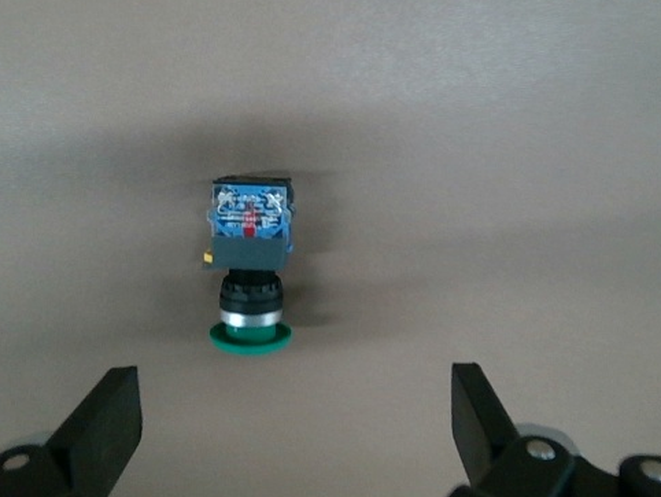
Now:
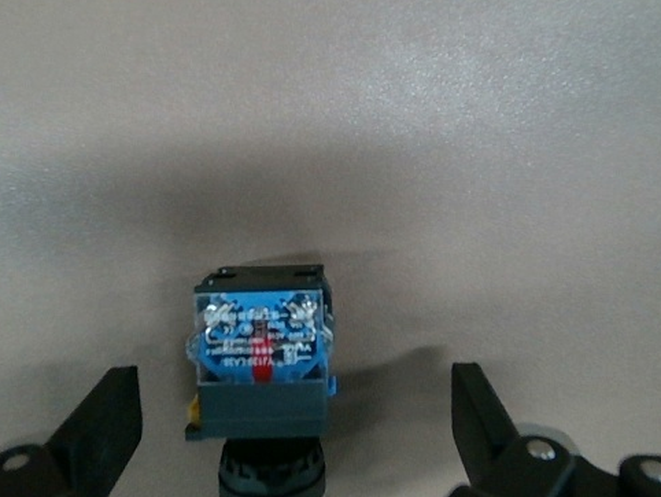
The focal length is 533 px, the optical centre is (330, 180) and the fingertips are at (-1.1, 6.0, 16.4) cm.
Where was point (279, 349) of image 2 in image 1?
[259, 219]
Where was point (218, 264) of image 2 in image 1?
[227, 173]
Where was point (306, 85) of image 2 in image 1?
[302, 69]
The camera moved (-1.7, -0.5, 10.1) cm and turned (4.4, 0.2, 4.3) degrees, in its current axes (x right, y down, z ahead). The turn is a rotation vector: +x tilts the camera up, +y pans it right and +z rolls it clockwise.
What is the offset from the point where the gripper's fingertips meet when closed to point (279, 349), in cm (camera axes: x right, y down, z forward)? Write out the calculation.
Match in image 1: (259, 219)
Lens distortion: small
Corrected for the turn = (259, 219) rotated by (-4.4, -0.2, -4.3) degrees = (261, 266)
Disparity in y = 266 − 349 = -83 px
Pixels from centre = 266 − 180 = 86 px
Depth = (focal length × move down − pixels from centre × move ahead) / disparity = (533 × (-0.5) − 86 × 10.1) / (-83) = (-266.5 − 868.6) / (-83) = -1135.1 / (-83) = 13.7 cm
Right of the camera = (x − centre x) × depth / focal length = (279 − 330) × 13.7 / 533 = -1.3 cm
Down from the camera = (y − centre y) × depth / focal length = (349 − 180) × 13.7 / 533 = 4.3 cm
From the fingertips = (right, down, depth) − fingertips = (-1.3, 4.3, 13.7) − (-1.1, 6.0, 16.4) = (-0.2, -1.7, -2.7) cm
If I closed now, would that point be between the fingertips? no
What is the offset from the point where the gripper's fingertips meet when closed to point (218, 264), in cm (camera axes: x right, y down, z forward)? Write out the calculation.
Match in image 1: (227, 173)
Lens distortion: small
Corrected for the turn = (227, 173) rotated by (-4.4, -0.2, -4.3) degrees = (226, 222)
Disparity in y = 222 − 264 = -42 px
Pixels from centre = 222 − 180 = 42 px
Depth = (focal length × move down − pixels from centre × move ahead) / disparity = (533 × (-0.5) − 42 × 10.1) / (-42) = (-266.5 − 424.2) / (-42) = -690.7 / (-42) = 16.4 cm
Right of the camera = (x − centre x) × depth / focal length = (218 − 330) × 16.4 / 533 = -3.4 cm
Down from the camera = (y − centre y) × depth / focal length = (264 − 180) × 16.4 / 533 = 2.6 cm
From the fingertips = (right, down, depth) − fingertips = (-3.4, 2.6, 16.4) − (-1.1, 6.0, 16.4) = (-2.3, -3.4, 0.0) cm
If I closed now, would that point be between the fingertips? no
